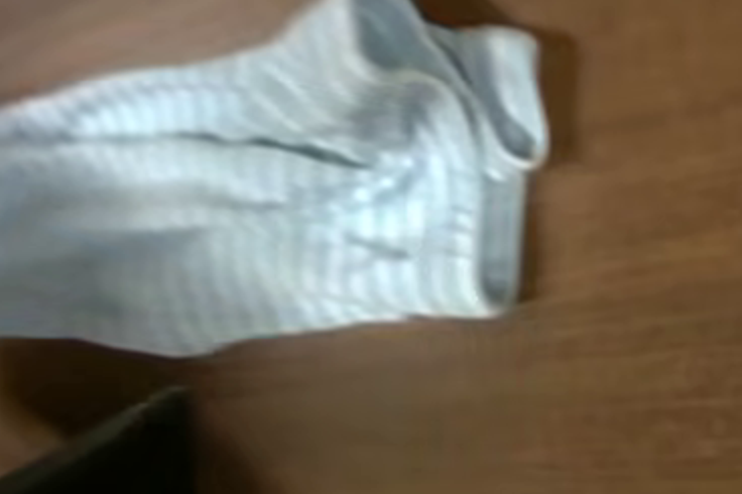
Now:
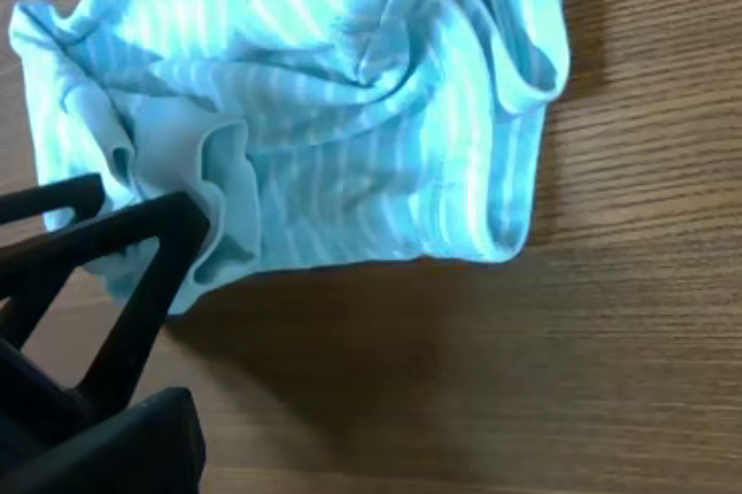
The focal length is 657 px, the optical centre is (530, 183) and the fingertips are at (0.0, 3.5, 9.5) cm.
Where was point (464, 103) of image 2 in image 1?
[453, 175]
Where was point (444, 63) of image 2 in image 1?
[434, 140]
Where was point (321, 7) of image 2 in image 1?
[326, 95]
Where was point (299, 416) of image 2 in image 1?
[284, 485]
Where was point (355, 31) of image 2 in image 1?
[358, 115]
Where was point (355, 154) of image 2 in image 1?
[351, 226]
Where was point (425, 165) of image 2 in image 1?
[418, 233]
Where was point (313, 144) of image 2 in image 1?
[310, 219]
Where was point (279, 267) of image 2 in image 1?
[273, 337]
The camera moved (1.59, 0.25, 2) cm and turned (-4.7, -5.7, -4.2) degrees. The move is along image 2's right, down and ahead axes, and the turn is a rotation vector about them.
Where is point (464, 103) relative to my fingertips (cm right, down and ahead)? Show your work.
Match in image 1: (453, 175)
Lens distortion: small
Without the rotation = (453, 175) rotated by (4.7, 5.7, 4.2) degrees = (521, 118)
Shift in x = 521 - 464 = 57 px
Pixels from centre = 521 - 530 = -9 px
Depth = (focal length * move right - pixels from centre * move ahead) / shift = (657 * 1.59 - (-9) * 2) / 57 = (1044.63 - (-18)) / 57 = 1062.63 / 57 = 18.6 cm
Right of the camera = (x - centre x) * depth / focal length = (464 - 530) * 18.6 / 657 = -1.9 cm
Down from the camera = (y - centre y) * depth / focal length = (103 - 183) * 18.6 / 657 = -2.3 cm
From the fingertips = (right, down, depth) - fingertips = (-1.9, -2.3, 18.6) - (0.0, 3.5, 9.5) = (-1.9, -5.8, 9.1) cm
If I closed now, would that point be between the fingertips? no
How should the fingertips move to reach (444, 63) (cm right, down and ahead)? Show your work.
Match in image 1: (434, 140)
Lens distortion: small
Without the rotation = (434, 140) rotated by (4.7, 5.7, 4.2) degrees = (505, 82)
Shift in x = 505 - 444 = 61 px
Pixels from centre = 505 - 530 = -25 px
Depth = (focal length * move right - pixels from centre * move ahead) / shift = (657 * 1.59 - (-25) * 2) / 61 = (1044.63 - (-50)) / 61 = 1094.63 / 61 = 17.9 cm
Right of the camera = (x - centre x) * depth / focal length = (444 - 530) * 17.9 / 657 = -2.3 cm
Down from the camera = (y - centre y) * depth / focal length = (63 - 183) * 17.9 / 657 = -3.3 cm
From the fingertips = (right, down, depth) - fingertips = (-2.3, -3.3, 17.9) - (0.0, 3.5, 9.5) = (-2.3, -6.8, 8.4) cm
If I closed now, would that point be between the fingertips? no
